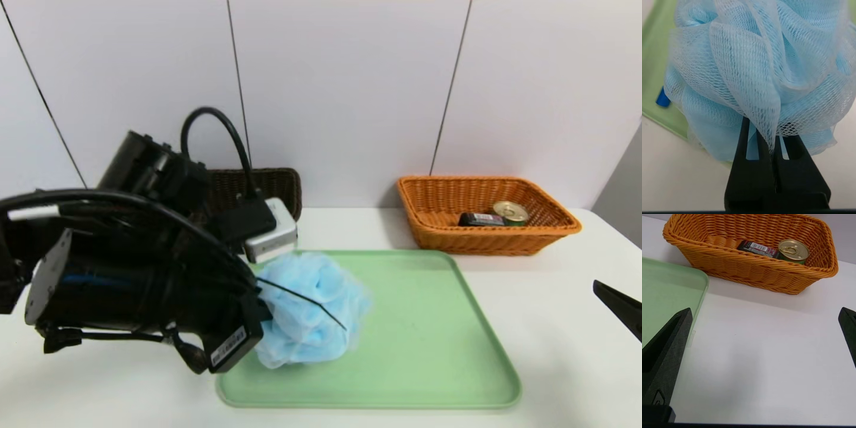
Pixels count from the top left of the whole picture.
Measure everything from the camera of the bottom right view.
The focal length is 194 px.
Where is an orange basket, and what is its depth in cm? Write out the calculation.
Pixel: (749, 270)
Edges: (683, 254), (836, 254)
Size in the image = 836 − 683 = 153 px
Physical size ≈ 26.7 cm
Distance = focal length × physical size ÷ size in the image = 194 × 26.7 ÷ 153 = 33.9 cm
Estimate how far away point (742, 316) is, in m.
0.337
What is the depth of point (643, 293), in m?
0.329
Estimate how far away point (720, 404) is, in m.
0.248
